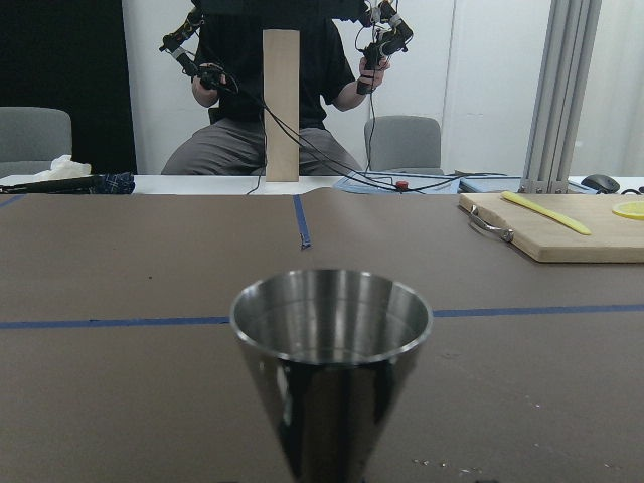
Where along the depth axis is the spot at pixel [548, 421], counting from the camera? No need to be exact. 25 cm.
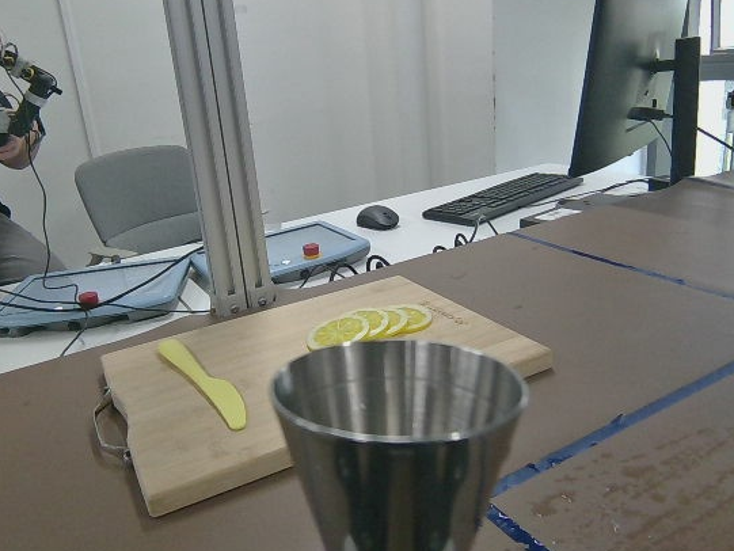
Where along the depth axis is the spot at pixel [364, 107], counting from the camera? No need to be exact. 294 cm.
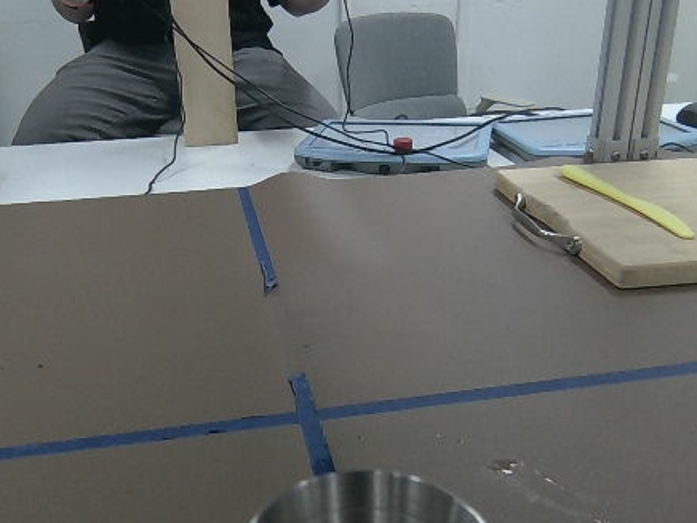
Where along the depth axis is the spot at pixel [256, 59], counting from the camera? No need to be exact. 158 cm.
